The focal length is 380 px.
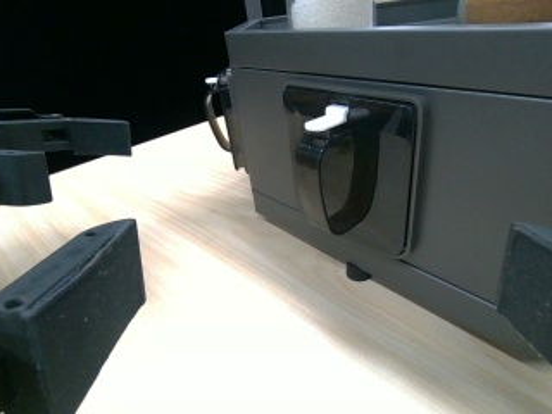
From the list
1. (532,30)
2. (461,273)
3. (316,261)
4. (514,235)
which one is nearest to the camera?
(514,235)

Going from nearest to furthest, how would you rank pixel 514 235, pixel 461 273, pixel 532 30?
pixel 514 235 → pixel 532 30 → pixel 461 273

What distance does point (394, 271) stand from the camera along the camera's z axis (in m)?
0.221

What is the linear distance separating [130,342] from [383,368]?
141 mm

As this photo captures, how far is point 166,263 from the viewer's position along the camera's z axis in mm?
284

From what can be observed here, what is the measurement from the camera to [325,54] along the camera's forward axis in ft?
0.663

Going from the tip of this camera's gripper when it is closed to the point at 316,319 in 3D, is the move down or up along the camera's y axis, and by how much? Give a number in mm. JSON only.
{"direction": "down", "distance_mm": 59}

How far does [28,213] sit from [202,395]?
0.307m

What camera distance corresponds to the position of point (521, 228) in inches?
3.34

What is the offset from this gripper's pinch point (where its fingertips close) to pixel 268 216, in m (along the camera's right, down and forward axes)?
(-0.017, 0.001, 0.198)

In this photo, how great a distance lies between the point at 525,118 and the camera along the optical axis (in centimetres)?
14.0

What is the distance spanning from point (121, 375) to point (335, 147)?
0.163m

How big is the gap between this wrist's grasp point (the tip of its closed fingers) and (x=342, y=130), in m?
0.091

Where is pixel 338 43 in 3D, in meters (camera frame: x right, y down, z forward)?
(0.033, -0.084, 0.193)

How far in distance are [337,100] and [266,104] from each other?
70 millimetres

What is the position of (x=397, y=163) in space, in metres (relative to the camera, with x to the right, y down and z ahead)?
(0.061, -0.022, 0.186)

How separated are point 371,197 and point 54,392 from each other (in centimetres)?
17.3

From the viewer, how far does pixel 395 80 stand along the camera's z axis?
17.6cm

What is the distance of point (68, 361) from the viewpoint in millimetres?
65

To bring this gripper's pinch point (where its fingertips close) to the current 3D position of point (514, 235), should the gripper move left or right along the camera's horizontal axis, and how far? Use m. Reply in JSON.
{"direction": "right", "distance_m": 0.045}

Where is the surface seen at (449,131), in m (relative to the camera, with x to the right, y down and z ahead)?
(0.077, -0.033, 0.165)

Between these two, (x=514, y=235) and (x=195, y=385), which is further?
(x=195, y=385)

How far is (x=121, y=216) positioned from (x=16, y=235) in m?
0.092

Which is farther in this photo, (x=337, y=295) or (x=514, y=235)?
(x=337, y=295)

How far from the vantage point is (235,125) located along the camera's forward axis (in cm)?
30.0

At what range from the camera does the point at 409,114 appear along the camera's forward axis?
171 millimetres
